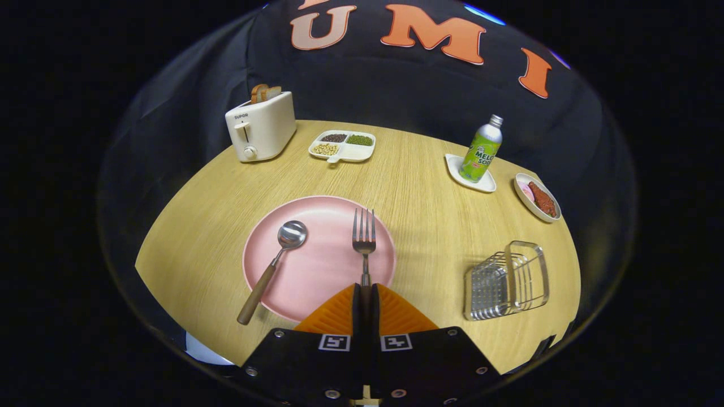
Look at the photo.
**Question:** Ranking the point at <425, 340> and the point at <311, 186> by distance from the camera, which comes out farther?
**Answer:** the point at <311, 186>

**Question:** Camera-wise, the pink plate at <317, 265> or the counter at <430, 192>, which is closer?
**Answer:** the pink plate

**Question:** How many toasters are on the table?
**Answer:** There is one toaster on the table.

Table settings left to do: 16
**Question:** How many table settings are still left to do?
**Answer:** 16 table settings

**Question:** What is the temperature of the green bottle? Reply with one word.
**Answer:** Unknown

**Question:** Estimate the real-world distance between the pink plate at <317, 265> and the counter at <430, 192>. No need to be exact.
**Answer:** roughly 27 cm

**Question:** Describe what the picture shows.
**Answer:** A gripper holds a fork over a pink plate with a spoon on it, on a wooden table with a toaster, a green bottle, a metal basket and small dishes of food.

